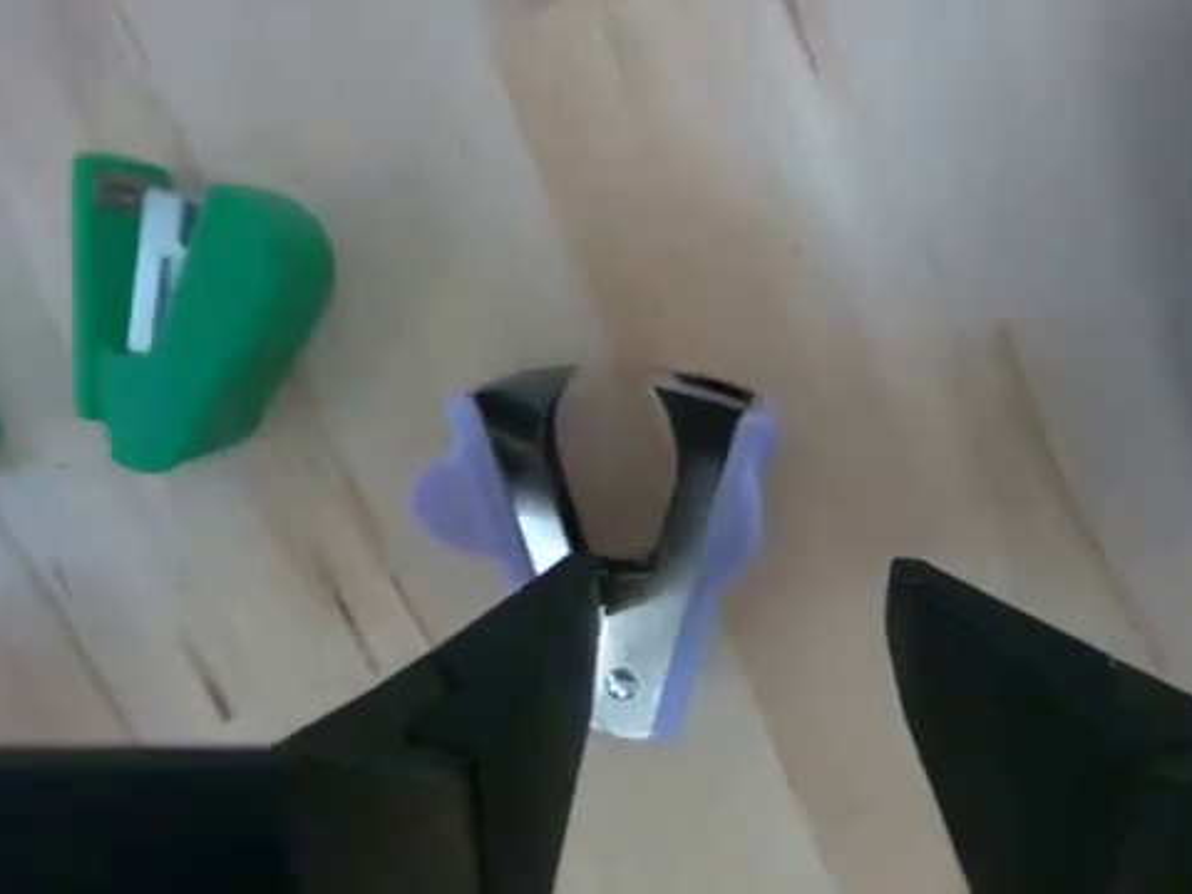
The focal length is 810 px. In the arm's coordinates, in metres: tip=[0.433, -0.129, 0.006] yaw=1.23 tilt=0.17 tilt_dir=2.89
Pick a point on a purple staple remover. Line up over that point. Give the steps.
Purple staple remover: at (689, 527)
Spot straight below the gripper: (745, 573)
Offset right in the picture ≈ -0.008 m
Offset up in the picture ≈ 0.008 m
Picture right, in the arm's axes = (cos(yaw), sin(yaw)) = (cos(1.23), sin(1.23)) = (0.334, 0.942)
Picture up, in the arm's axes = (-sin(yaw), cos(yaw)) = (-0.942, 0.334)
Move = offset right × picture right + offset up × picture up = -0.008 × (0.334, 0.942) + 0.008 × (-0.942, 0.334) = (-0.010, -0.005) m
New position = tip + move = (0.433, -0.129) + (-0.010, -0.005) = (0.423, -0.134) m
Distance to move = √((-0.010)² + (-0.005)²) = 0.011 m
Lined up already (within 0.02 m)? 0.011 < 0.02, so yes
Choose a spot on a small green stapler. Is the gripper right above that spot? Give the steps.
Small green stapler: at (189, 304)
Spot straight below the gripper: (745, 573)
Offset right in the picture ≈ -0.071 m
Offset up in the picture ≈ 0.038 m
Picture right, in the arm's axes = (cos(yaw), sin(yaw)) = (cos(1.23), sin(1.23)) = (0.334, 0.942)
Picture up, in the arm's axes = (-sin(yaw), cos(yaw)) = (-0.942, 0.334)
Move = offset right × picture right + offset up × picture up = -0.071 × (0.334, 0.942) + 0.038 × (-0.942, 0.334) = (-0.060, -0.054) m
New position = tip + move = (0.433, -0.129) + (-0.060, -0.054) = (0.373, -0.183) m
Distance to move = √((-0.060)² + (-0.054)²) = 0.081 m
Lined up (within 0.02 m)? 0.081 ≥ 0.02, so no
